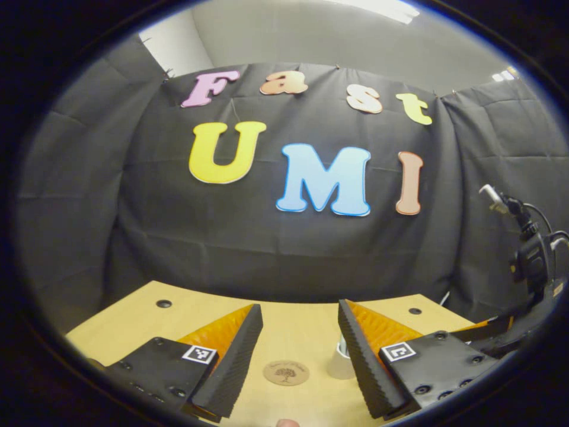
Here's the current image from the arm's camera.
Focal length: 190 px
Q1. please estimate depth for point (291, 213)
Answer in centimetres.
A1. ~82.6 centimeters

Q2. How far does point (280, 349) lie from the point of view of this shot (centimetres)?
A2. ~38.8 centimeters

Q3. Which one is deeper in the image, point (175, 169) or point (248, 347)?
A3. point (175, 169)

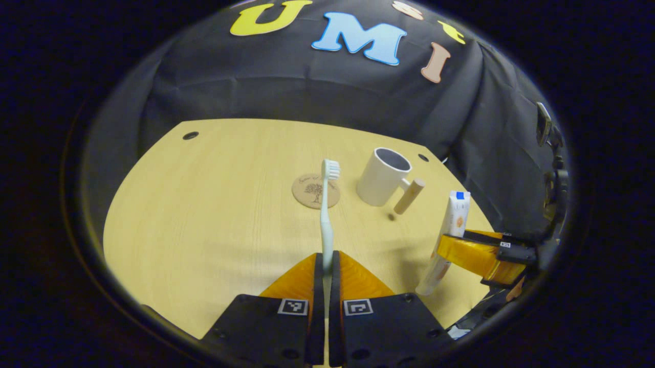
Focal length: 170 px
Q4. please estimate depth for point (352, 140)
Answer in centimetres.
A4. ~58.2 centimeters

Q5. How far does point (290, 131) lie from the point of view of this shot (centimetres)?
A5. ~53.9 centimeters

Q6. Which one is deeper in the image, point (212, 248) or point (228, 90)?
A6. point (228, 90)

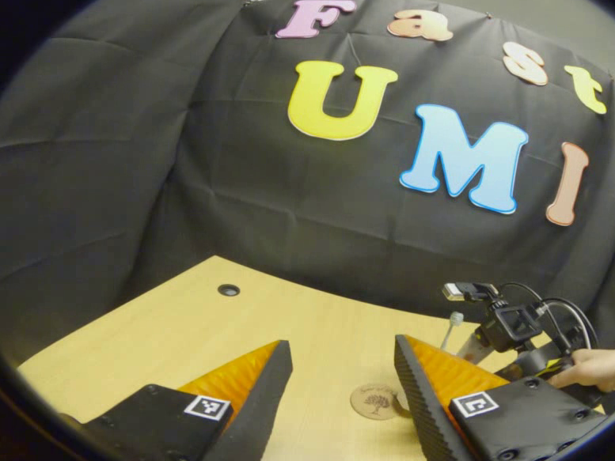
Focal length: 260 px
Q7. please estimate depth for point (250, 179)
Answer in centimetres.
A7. ~94.5 centimeters

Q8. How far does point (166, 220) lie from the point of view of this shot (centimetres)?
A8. ~113.8 centimeters

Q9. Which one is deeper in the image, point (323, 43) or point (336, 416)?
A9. point (323, 43)

